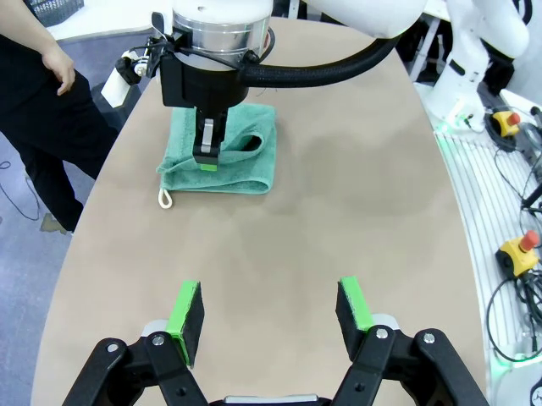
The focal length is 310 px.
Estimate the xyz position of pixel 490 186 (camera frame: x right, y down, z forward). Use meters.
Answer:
(0.599, -0.059, 0.683)

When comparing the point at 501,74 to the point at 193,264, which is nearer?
the point at 193,264

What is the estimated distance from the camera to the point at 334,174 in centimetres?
47.3

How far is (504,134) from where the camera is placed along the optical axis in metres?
0.778

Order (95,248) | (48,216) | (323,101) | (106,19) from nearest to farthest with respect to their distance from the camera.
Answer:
1. (95,248)
2. (323,101)
3. (106,19)
4. (48,216)

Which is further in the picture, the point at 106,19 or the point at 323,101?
the point at 106,19

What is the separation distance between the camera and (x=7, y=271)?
1.169m

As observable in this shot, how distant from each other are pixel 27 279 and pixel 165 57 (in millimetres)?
1533

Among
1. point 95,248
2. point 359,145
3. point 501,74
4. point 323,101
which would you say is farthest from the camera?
point 501,74

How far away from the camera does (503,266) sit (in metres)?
0.536

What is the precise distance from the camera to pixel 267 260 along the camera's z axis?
388 mm

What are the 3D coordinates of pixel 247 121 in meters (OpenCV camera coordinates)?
(-0.038, -0.150, 0.515)

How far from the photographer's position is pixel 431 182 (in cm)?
48.2

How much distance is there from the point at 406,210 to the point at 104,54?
278.1 cm

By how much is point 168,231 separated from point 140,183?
0.099 metres

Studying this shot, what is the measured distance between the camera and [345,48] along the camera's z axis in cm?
71.6

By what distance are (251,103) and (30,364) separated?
4.765 feet

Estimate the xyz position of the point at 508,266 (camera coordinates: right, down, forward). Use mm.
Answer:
(523, 128, 521)

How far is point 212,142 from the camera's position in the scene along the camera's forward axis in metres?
0.324

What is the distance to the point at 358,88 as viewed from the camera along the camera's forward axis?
0.613 m

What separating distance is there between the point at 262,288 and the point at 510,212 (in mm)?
708

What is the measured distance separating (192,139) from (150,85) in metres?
0.214

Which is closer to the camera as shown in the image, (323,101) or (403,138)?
(403,138)
